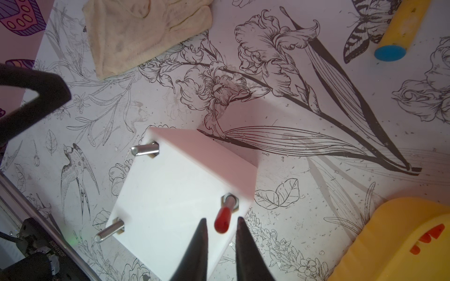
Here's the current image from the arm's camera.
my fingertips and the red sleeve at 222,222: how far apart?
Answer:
The straight-line distance between the gripper tips and the red sleeve at 222,222 is 0.4 cm.
